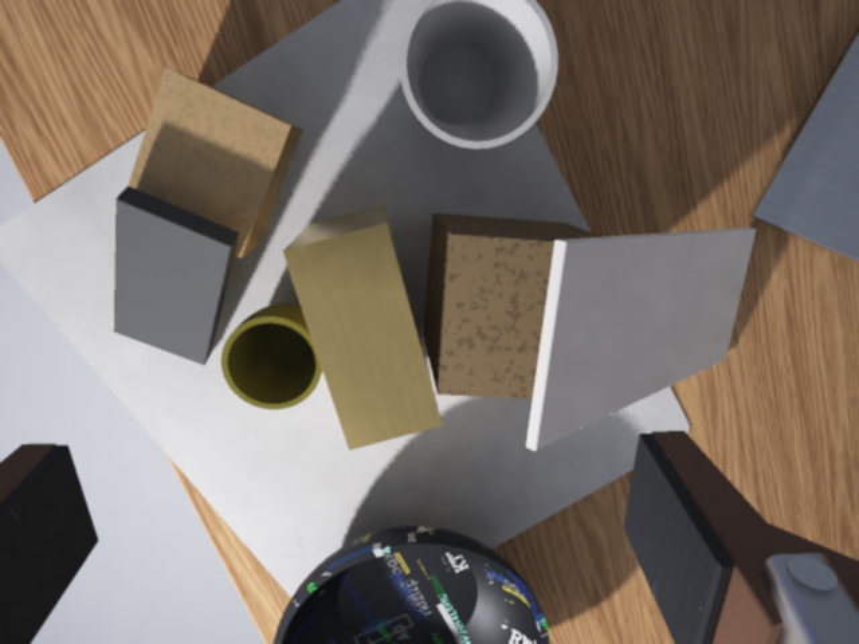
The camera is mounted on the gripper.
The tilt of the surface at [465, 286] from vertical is 90 degrees.
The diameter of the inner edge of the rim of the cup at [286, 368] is 4.4 cm.
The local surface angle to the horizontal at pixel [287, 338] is 0 degrees.
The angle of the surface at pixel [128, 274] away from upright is 58 degrees.
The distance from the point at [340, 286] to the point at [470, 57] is 15.2 cm.
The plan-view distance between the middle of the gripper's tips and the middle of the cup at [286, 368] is 7.3 cm.
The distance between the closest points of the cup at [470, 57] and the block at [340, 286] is 4.1 cm.
